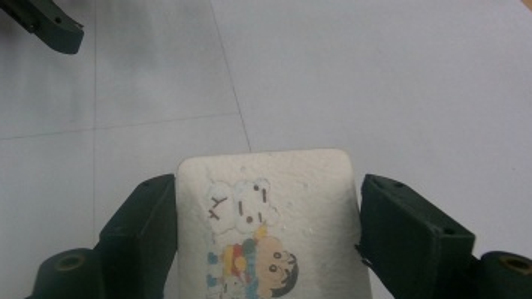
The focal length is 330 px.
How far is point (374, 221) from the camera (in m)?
0.083
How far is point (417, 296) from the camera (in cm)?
6.9
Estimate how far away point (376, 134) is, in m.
0.213
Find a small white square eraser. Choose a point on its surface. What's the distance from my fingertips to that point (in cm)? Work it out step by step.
Where the fingertips would meet: at (265, 199), depth ≈ 11.2 cm
Small white square eraser: at (274, 283), depth ≈ 8.2 cm
Forward = object depth - fingertip depth = 8.2 - 11.2 = -3.0 cm
Right of the fingertips ≈ 0.0 cm
Down from the fingertips ≈ 1.9 cm
Distance = √(forward² + right² + down²) = √((-3.0)² + 0.0² + 1.9²) = 3.6 cm
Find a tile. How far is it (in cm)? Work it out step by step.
Location: (164, 81)
Opposite edges: (96, 63), (224, 63)
Size in pixels = 224 - 96 = 128 px
True size ≈ 8.9 cm
Depth = focal length × true size / size in pixels = 330 × 8.9 / 128 = 22.9 cm
